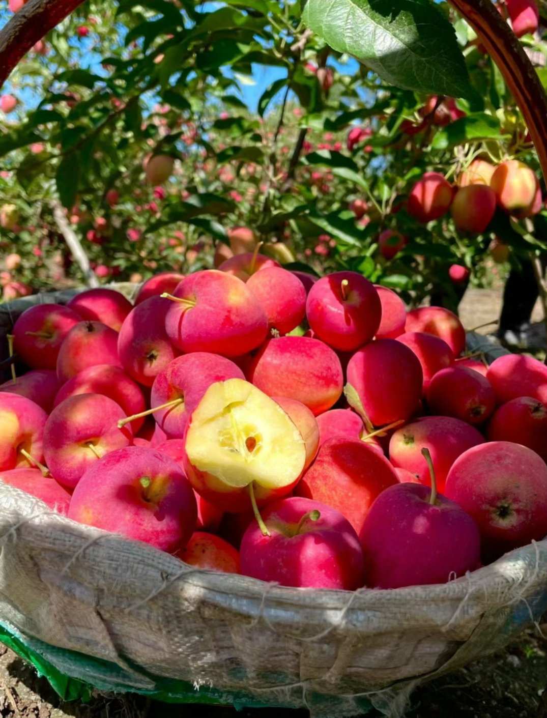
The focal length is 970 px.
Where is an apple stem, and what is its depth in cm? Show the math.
Position in the image: (149, 412)
Edge pixels: (118, 424), (183, 399)
Size in pixels = sqrt((183 - 118)^2 + (424 - 399)^2) = 70 px
Actual size: about 3.3 cm
Distance from the camera = focal length * actual size / size in pixels = 970 * 3.3 / 70 = 45.7 cm
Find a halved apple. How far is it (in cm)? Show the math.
Position in the image: (241, 447)
Edge pixels: (218, 382), (263, 504)
Size in pixels = sqrt((263 - 218)^2 + (504 - 382)^2) = 130 px
Actual size: about 5.7 cm
Distance from the camera = focal length * actual size / size in pixels = 970 * 5.7 / 130 = 42.5 cm
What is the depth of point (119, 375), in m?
0.511
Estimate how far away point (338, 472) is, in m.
0.454
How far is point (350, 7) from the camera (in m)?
0.405
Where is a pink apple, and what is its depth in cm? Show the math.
Position in the image: (137, 498)
Edge pixels: (80, 481), (196, 514)
Size in pixels = sqrt((196 - 80)^2 + (514 - 481)^2) = 121 px
Actual size: about 5.2 cm
Distance from the camera = focal length * actual size / size in pixels = 970 * 5.2 / 121 = 41.7 cm
